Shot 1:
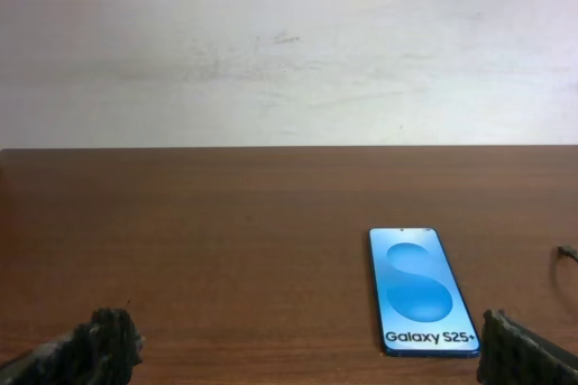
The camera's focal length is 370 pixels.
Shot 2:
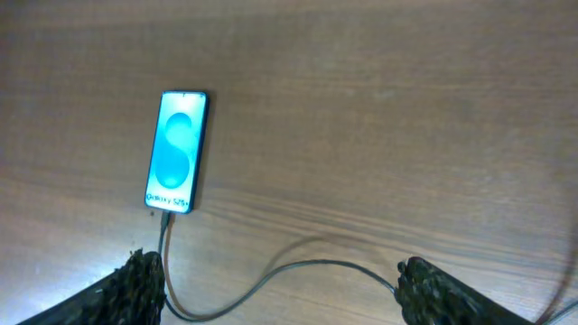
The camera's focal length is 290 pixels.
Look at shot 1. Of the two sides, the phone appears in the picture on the right.
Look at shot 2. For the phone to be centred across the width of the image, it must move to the right.
